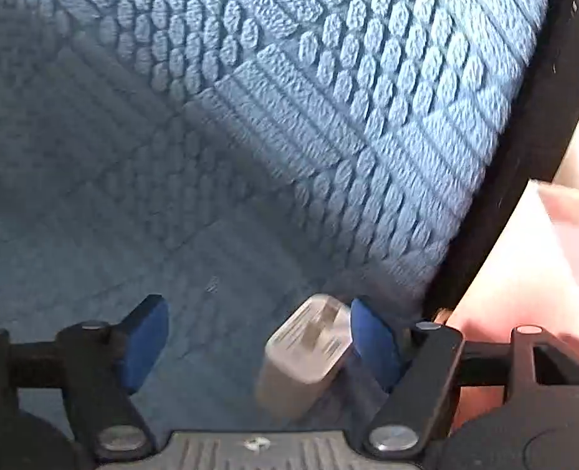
does the blue cushion at (221,28) sit further than 8 centimeters away from the lens
True or false?
True
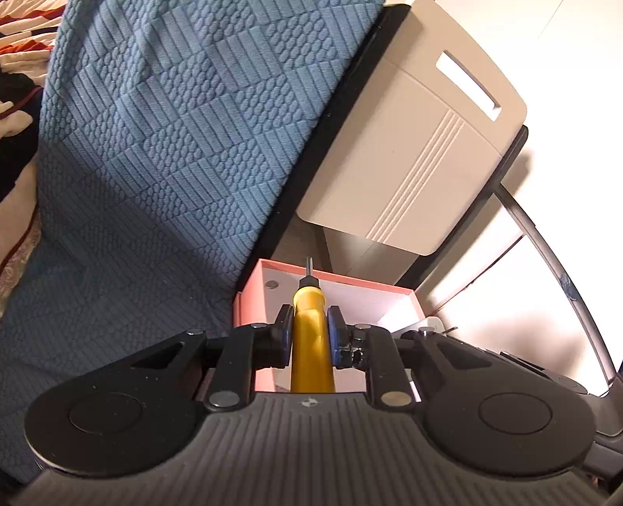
does the pink box at (248,300) sit further than 85 centimeters away from the lens
True or false?
False
